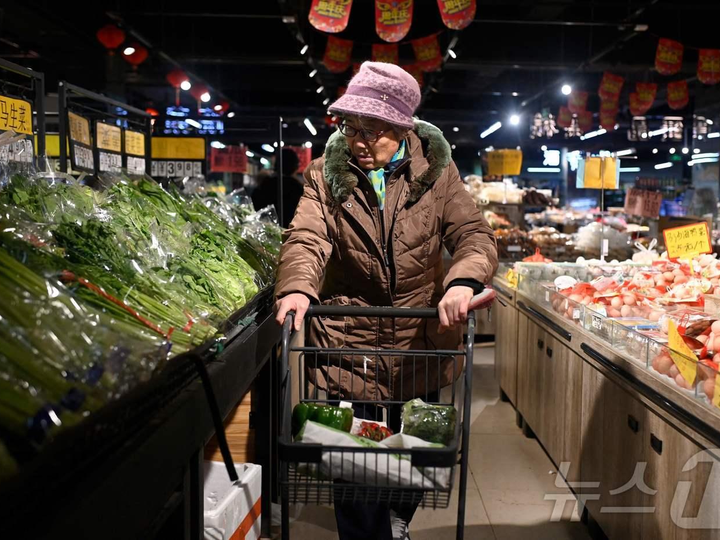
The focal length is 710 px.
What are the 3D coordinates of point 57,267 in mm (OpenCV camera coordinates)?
(-717, -5, 1692)

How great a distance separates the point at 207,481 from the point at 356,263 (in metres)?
1.00

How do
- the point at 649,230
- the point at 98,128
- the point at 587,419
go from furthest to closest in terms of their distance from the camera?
the point at 649,230 → the point at 98,128 → the point at 587,419

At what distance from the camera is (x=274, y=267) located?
12.6ft

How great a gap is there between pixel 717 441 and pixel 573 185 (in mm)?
22090

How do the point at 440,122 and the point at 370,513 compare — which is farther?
the point at 440,122

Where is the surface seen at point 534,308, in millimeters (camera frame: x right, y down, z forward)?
(1148, 254, 4654)

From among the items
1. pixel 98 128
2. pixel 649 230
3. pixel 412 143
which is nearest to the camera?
pixel 412 143

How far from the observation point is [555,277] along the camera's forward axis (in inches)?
213

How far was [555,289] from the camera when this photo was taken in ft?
14.5

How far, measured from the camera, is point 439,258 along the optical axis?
2738 millimetres

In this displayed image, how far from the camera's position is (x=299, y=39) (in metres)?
11.0

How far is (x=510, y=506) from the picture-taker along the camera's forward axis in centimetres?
371

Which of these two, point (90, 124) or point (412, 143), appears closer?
point (412, 143)

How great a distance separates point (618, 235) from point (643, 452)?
5.75 metres

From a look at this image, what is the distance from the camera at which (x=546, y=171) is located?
117 feet

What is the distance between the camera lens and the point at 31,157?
121 inches

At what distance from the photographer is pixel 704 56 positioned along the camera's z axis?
10669mm

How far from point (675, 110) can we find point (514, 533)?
20403 mm

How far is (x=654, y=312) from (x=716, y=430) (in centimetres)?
141

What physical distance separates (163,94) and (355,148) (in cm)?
2057

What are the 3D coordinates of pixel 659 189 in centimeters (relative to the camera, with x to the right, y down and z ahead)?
(873, -235, 2055)

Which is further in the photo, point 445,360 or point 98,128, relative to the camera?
point 98,128
